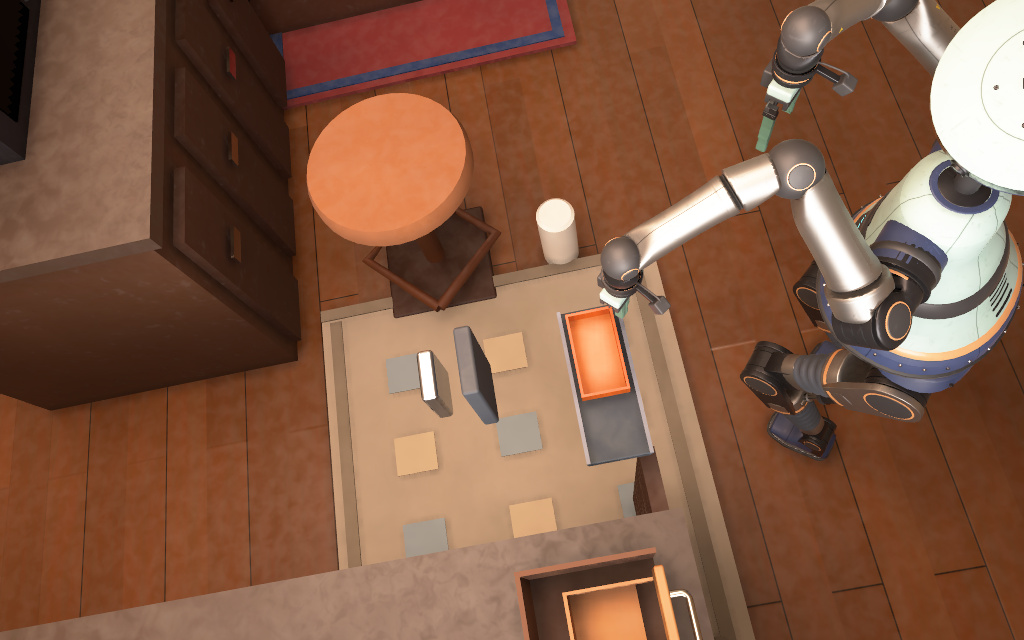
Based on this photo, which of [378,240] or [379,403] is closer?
[378,240]

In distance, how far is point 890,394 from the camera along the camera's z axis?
1.528 m

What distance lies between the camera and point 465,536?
2.250 meters

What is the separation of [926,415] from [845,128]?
1016 mm

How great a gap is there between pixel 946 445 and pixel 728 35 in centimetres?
161.5

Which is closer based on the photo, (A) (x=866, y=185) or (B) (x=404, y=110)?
(B) (x=404, y=110)

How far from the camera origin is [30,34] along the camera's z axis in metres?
1.906

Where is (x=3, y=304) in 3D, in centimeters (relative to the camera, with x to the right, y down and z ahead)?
(-127.9, -3.9, 188.7)

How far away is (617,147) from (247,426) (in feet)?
5.248

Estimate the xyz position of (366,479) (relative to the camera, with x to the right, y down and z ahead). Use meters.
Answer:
(-0.456, 0.500, 2.353)

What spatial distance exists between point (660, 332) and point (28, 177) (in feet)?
5.812

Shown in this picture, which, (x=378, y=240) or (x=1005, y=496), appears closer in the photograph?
(x=378, y=240)

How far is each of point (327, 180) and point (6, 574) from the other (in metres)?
1.703

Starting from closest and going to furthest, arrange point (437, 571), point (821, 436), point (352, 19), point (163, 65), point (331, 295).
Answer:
point (437, 571) < point (163, 65) < point (821, 436) < point (331, 295) < point (352, 19)

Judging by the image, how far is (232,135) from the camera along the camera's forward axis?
7.337 feet

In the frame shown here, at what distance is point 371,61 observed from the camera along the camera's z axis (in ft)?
9.673

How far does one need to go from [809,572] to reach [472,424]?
106.6cm

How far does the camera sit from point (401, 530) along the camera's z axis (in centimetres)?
228.2

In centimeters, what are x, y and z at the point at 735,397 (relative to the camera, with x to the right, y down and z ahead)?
(68.8, 23.9, 231.0)

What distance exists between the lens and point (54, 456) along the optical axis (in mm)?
2551

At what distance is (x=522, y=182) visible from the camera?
2.685 metres

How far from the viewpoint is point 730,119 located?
2662 millimetres

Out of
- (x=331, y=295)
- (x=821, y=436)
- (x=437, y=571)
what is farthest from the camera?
(x=331, y=295)
